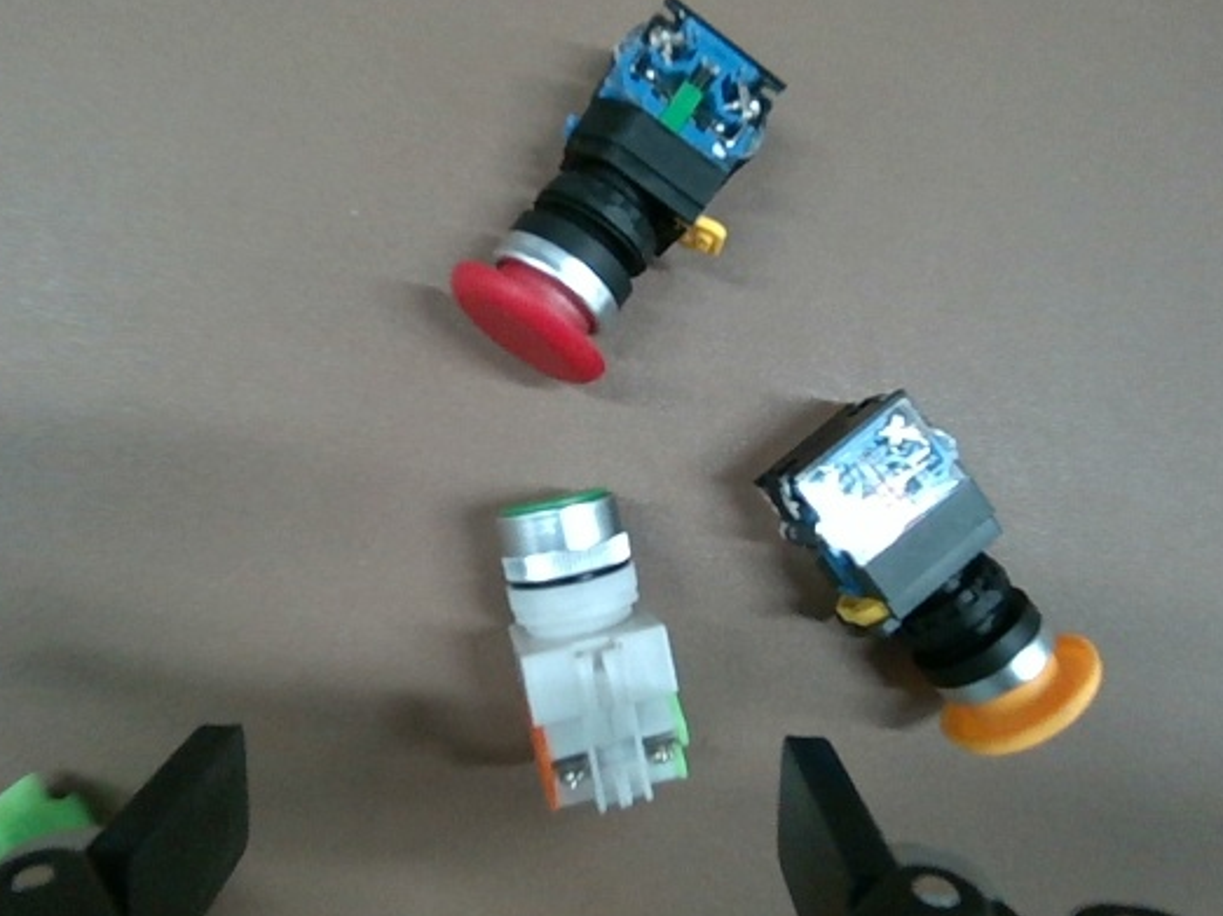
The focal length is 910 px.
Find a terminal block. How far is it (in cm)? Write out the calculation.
Pixel: (671, 125)
Edge pixels: (518, 355), (740, 50)
Size in pixels = sqrt((740 - 518)^2 + (355 - 50)^2) = 377 px
Real size ≈ 8.0 cm
Distance from the camera = focal length * real size / size in pixels = 910 * 8.0 / 377 = 19.3 cm
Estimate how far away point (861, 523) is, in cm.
19.4
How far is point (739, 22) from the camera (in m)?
0.221
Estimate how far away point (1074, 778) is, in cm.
23.1
